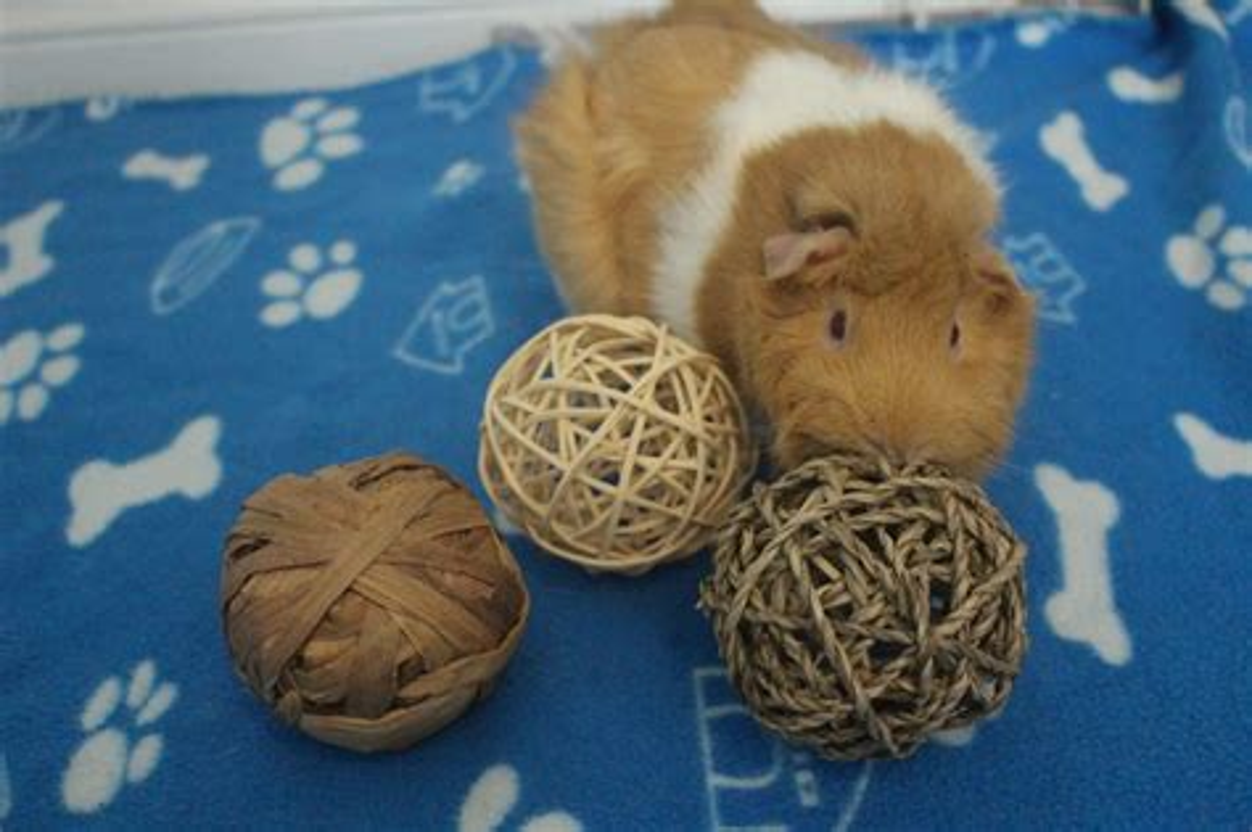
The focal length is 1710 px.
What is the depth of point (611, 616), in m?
0.612
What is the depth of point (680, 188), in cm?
62.9
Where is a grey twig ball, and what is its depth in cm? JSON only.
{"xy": [867, 606], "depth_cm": 50.9}
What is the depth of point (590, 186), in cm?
67.6
